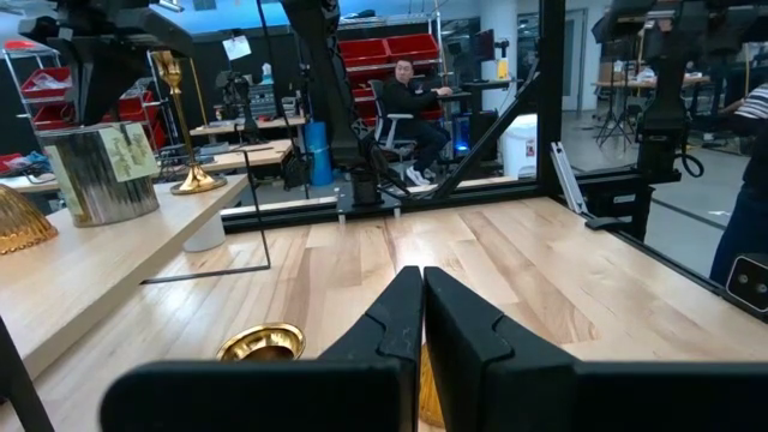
To set a sponge in the same half of the image as the part of the amber-orange bell-shaped candle stick holder at (28, 228), should the robot put it in the left or right half?
Answer: left
Would cropping away the right half of this picture keep the part of the amber-orange bell-shaped candle stick holder at (28, 228) in view?
Answer: yes
